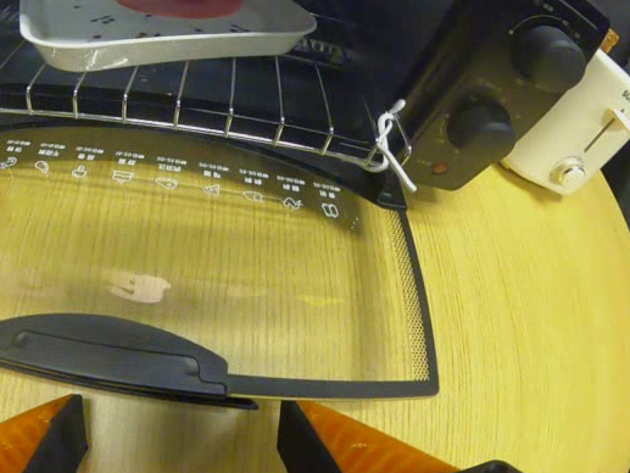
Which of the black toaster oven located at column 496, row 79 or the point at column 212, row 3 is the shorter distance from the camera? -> The black toaster oven located at column 496, row 79.
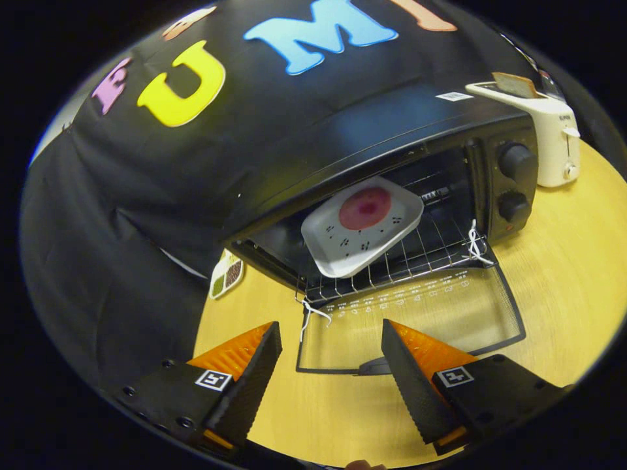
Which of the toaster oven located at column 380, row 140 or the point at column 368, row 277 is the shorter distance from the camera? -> The toaster oven located at column 380, row 140.
